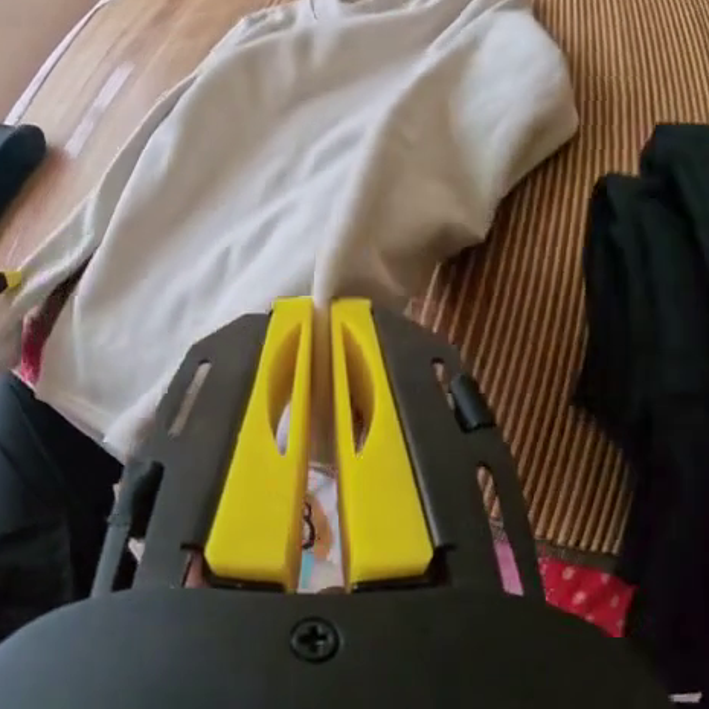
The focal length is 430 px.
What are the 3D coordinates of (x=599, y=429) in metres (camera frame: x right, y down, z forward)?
(0.206, 0.065, 0.328)

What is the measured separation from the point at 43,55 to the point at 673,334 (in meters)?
2.178

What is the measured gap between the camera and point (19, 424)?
0.554 m

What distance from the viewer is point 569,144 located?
392mm

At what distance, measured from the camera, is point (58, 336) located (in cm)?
51.5

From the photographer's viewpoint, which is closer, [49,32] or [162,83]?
[162,83]

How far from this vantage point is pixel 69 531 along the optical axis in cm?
49.8

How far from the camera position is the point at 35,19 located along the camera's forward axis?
3.621 feet

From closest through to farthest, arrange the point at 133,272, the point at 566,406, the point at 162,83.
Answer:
the point at 566,406 < the point at 133,272 < the point at 162,83

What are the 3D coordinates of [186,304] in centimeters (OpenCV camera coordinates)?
(-18.3, -5.3, 44.0)

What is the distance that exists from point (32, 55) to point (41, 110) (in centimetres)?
81.4

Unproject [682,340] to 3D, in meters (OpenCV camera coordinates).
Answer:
(0.206, -0.003, 0.226)

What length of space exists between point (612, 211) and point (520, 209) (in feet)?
0.343

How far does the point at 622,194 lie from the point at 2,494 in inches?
33.29

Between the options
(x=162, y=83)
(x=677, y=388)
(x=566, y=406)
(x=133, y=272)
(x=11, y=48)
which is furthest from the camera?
(x=11, y=48)

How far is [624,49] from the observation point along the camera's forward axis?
0.401 m

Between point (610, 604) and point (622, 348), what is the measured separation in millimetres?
213

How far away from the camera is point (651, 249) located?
0.834 feet

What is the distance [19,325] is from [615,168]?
82.7 cm

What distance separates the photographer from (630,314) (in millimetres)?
294

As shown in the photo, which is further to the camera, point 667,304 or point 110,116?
point 110,116

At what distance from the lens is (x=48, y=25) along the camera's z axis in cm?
115.5

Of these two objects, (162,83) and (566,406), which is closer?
(566,406)
